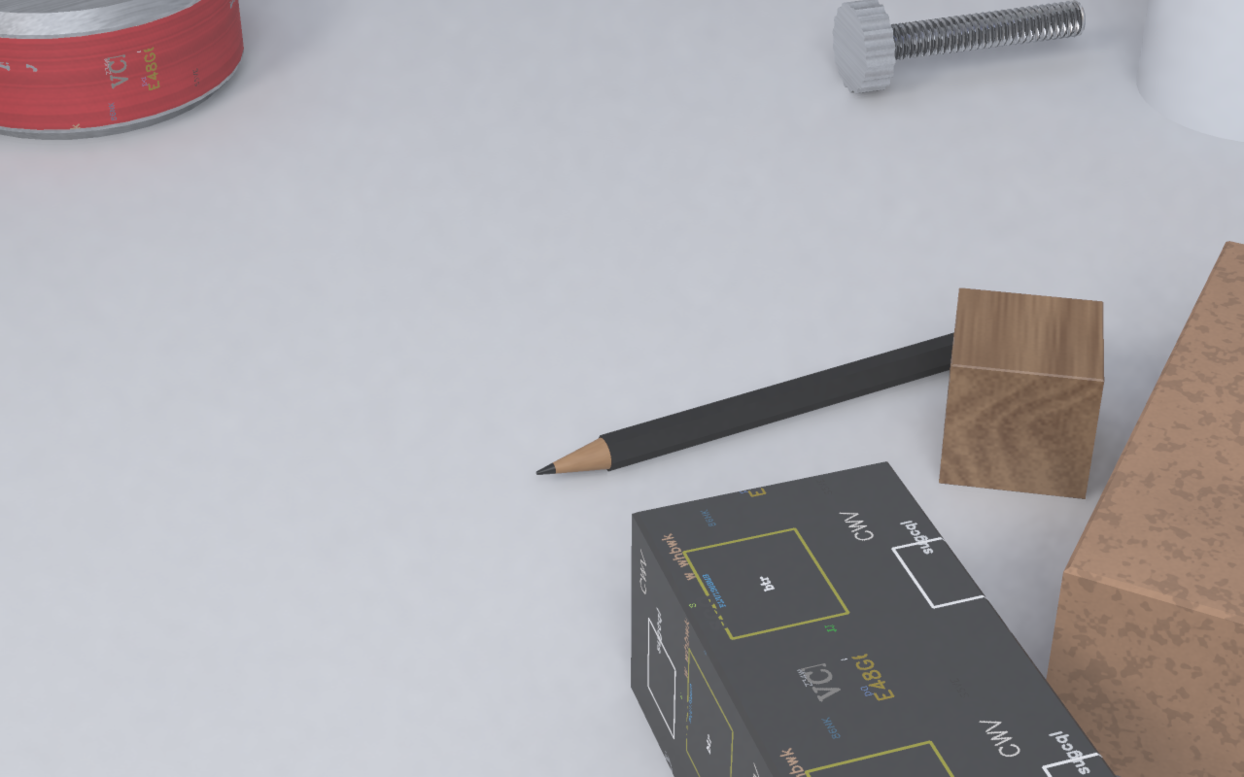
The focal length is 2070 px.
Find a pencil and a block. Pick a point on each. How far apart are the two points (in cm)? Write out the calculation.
Pencil: pixel (758, 408), depth: about 42.2 cm
Block: pixel (1023, 392), depth: about 39.5 cm
Offset across the image: about 4.9 cm
Depth offset = 42.2 - 39.5 = 2.7 cm
Straight-line distance = sqrt(offset across the image^2 + depth offset^2) = sqrt(4.9^2 + 2.7^2) = 5.6 cm
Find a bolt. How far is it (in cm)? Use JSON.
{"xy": [883, 43], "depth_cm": 53.6}
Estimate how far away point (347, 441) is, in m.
0.42
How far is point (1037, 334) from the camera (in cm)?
40.3
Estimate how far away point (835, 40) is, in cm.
55.5
